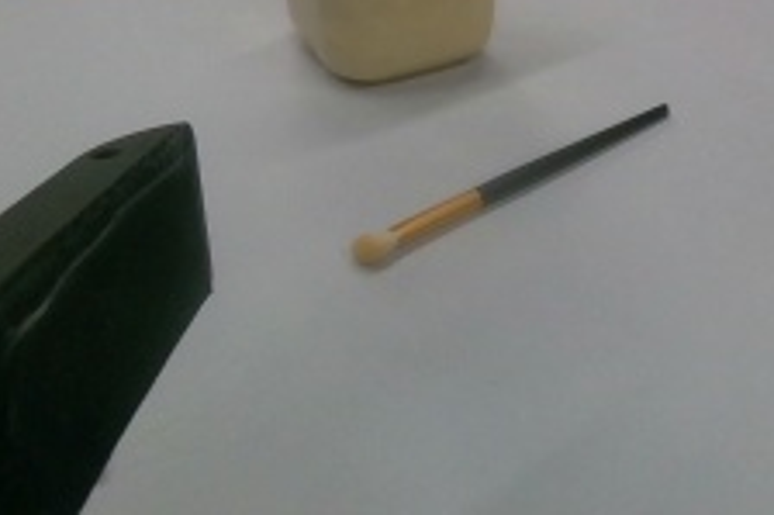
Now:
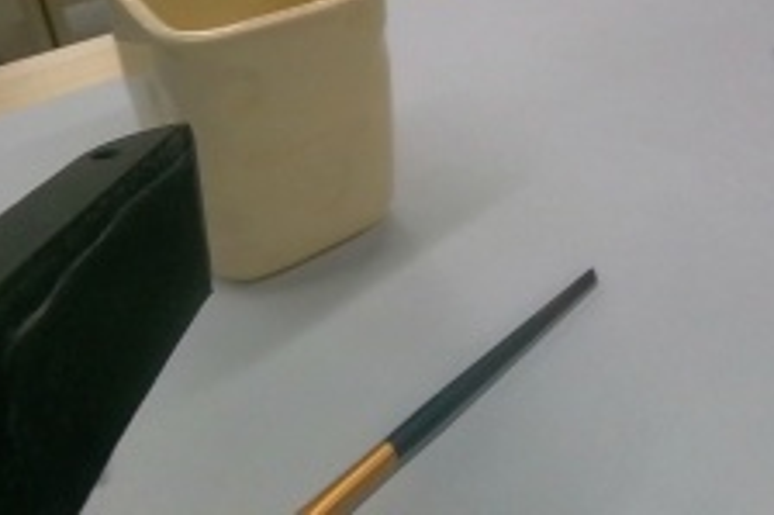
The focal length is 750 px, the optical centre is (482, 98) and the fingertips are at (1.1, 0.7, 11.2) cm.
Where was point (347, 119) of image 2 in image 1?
out of view
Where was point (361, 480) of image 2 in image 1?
[449, 213]
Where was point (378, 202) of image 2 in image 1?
[478, 36]
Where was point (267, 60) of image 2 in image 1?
out of view
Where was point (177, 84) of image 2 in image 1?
out of view
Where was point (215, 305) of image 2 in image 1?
[327, 97]
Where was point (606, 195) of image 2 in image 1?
[683, 58]
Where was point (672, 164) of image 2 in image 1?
[748, 42]
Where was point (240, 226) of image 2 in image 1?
[358, 28]
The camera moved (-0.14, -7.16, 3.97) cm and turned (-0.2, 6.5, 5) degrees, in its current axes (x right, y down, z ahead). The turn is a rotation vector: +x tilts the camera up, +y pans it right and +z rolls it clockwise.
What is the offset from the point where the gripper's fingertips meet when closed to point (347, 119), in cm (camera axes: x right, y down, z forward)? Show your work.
In image 1: out of view, so can't triangulate
Estimated depth ≈ 27.3 cm
Right of the camera = (x − centre x) × depth / focal length = (347 − 482) × 27.3 / 750 = -4.9 cm
Down from the camera = (y − centre y) × depth / focal length = (119 − 98) × 27.3 / 750 = 0.8 cm
From the fingertips = (right, down, depth) − fingertips = (-4.9, 0.8, 27.3) − (1.1, 0.7, 11.2) = (-6.0, 0.1, 16.1) cm
Would the fingertips close on that exact spot? no
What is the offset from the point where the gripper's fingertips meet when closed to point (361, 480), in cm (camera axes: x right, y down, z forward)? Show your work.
In image 1: (449, 213)
Lens distortion: small
Without the rotation = (449, 213) rotated by (0.2, -6.5, -5) degrees = (373, 218)
Shift in y = 218 − 480 = -262 px
Pixels from centre = 218 − 98 = 120 px
Depth = (focal length × move down − pixels from centre × move ahead) / shift = (750 × (-7.16) − 120 × 3.97) / (-262) = (-5370 − 476.4) / (-262) = -5846.4 / (-262) = 22.3 cm
Right of the camera = (x − centre x) × depth / focal length = (361 − 482) × 22.3 / 750 = -3.6 cm
Down from the camera = (y − centre y) × depth / focal length = (480 − 98) × 22.3 / 750 = 11.4 cm
From the fingertips = (right, down, depth) − fingertips = (-3.6, 11.4, 22.3) − (1.1, 0.7, 11.2) = (-4.7, 10.7, 11.1) cm
Would the fingertips close on that exact spot? no
